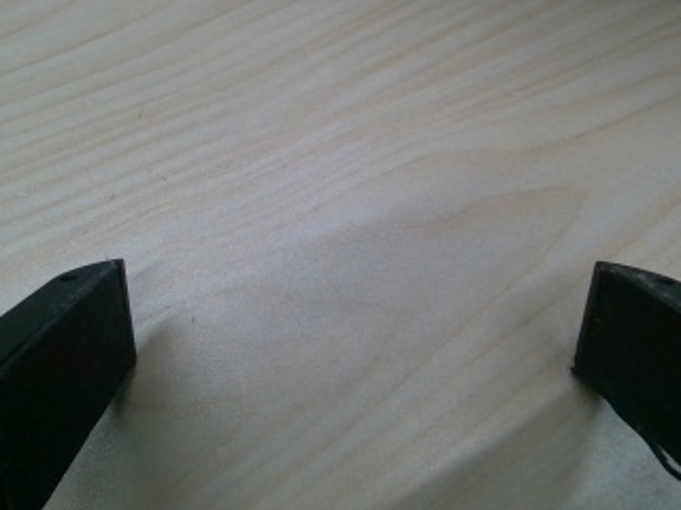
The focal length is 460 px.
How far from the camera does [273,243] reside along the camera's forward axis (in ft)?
0.36

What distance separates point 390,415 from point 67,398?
0.195 feet

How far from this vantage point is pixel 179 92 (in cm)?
13.1

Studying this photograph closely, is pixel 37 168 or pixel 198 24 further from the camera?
pixel 198 24

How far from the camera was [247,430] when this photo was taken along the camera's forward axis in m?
0.09

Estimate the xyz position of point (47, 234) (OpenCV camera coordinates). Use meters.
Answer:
(-0.072, -0.005, 0.109)

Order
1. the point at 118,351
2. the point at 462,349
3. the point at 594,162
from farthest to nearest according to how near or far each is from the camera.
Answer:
the point at 594,162 → the point at 462,349 → the point at 118,351

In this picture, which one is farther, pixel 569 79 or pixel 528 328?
pixel 569 79

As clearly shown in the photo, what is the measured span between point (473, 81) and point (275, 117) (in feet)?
0.19

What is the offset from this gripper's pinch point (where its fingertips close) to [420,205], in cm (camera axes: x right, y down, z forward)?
(1.7, -2.0, 0.4)

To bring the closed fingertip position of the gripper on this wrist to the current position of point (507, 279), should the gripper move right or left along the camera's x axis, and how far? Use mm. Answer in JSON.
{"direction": "right", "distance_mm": 36}

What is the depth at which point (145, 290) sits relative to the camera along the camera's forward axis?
0.342ft

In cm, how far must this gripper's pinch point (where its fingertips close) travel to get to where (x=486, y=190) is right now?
4.3

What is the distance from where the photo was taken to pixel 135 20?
0.468 ft

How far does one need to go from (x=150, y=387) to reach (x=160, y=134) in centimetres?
6.8

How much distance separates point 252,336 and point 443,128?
7.7 cm

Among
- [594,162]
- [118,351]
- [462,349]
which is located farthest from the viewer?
[594,162]

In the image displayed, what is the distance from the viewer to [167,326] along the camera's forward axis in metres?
0.10

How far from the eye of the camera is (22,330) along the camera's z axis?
0.06 m

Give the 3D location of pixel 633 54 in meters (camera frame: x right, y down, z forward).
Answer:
(0.088, -0.061, 0.145)

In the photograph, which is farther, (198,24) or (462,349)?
(198,24)

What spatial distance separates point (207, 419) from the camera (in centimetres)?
9.3

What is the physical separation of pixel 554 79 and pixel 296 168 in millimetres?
82

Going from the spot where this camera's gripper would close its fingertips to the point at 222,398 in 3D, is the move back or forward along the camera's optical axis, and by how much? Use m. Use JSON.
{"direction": "back", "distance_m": 0.019}

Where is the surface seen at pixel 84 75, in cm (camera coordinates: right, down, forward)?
(-7.6, -5.3, 13.2)

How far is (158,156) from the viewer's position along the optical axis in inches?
4.76
